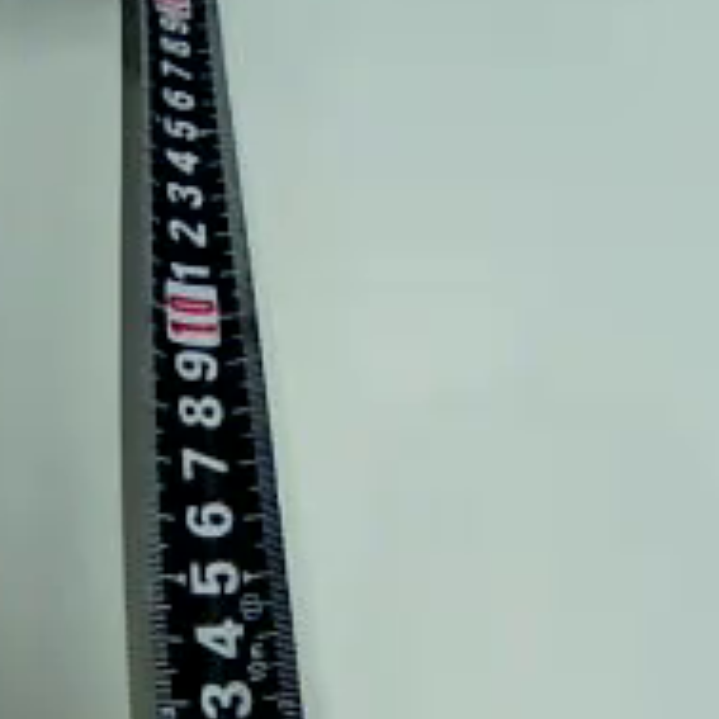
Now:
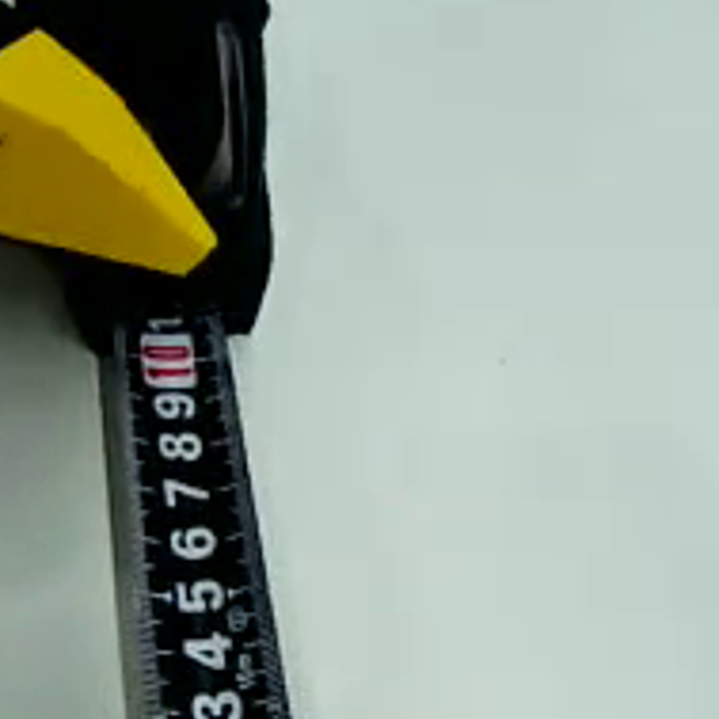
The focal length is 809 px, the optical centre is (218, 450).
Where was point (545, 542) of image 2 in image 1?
[439, 73]
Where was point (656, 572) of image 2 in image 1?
[529, 108]
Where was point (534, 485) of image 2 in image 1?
[433, 44]
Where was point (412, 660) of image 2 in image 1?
[328, 118]
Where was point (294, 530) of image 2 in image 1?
[248, 44]
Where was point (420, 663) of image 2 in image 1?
[334, 121]
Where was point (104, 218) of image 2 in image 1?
out of view
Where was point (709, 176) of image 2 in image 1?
out of view
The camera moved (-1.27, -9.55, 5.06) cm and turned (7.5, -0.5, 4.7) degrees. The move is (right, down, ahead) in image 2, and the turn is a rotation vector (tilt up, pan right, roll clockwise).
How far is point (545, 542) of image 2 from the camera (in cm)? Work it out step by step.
In image 1: (439, 73)
Lens distortion: too large to triangulate
Depth by eye ≈ 15.0 cm
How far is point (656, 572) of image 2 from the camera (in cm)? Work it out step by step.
In image 1: (529, 108)
Lens distortion: too large to triangulate
Depth by eye ≈ 14.6 cm
